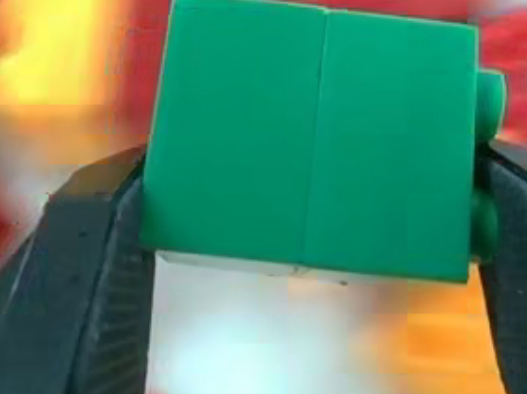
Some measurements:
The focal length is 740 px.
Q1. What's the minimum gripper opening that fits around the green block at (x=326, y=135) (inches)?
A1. 1.5 inches.

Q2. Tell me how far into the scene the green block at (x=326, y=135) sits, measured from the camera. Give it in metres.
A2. 0.087 metres.

